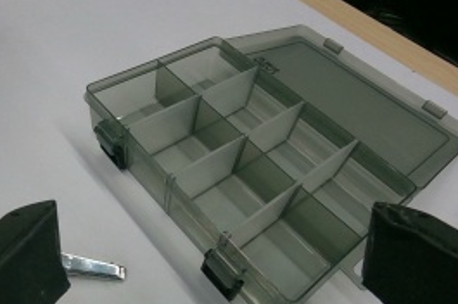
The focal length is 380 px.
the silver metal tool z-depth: 0.22 m.
